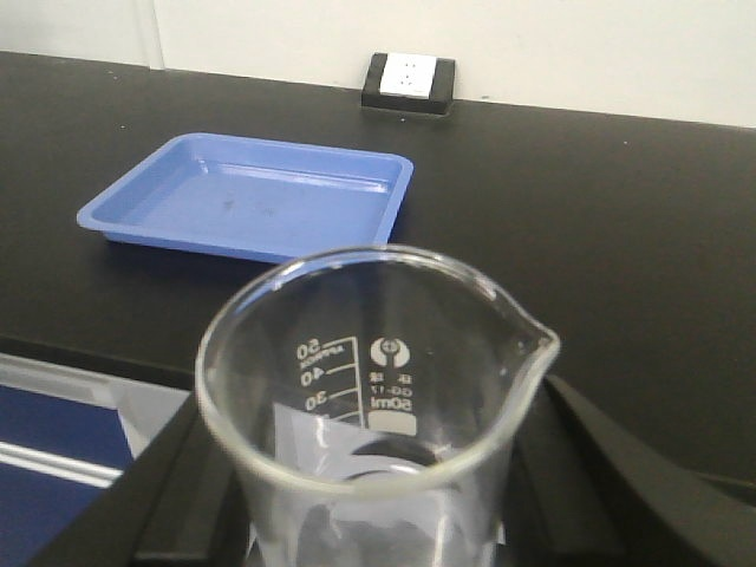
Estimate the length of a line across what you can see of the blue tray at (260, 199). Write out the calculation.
Actual size ≈ 32.6 cm
Opposite edges: (114, 183), (394, 215)
Size in the image = sqrt((394 - 114)^2 + (215 - 183)^2) = 282 px
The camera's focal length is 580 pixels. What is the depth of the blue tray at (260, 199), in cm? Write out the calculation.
Depth = focal length * actual size / size in the image = 580 * 32.6 / 282 = 67.0 cm
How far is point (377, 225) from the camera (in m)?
0.675
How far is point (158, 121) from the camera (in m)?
0.914
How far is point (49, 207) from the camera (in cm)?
68.6
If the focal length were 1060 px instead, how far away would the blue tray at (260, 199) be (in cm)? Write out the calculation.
Depth = focal length * actual size / size in the image = 1060 * 32.6 / 282 = 122.5 cm
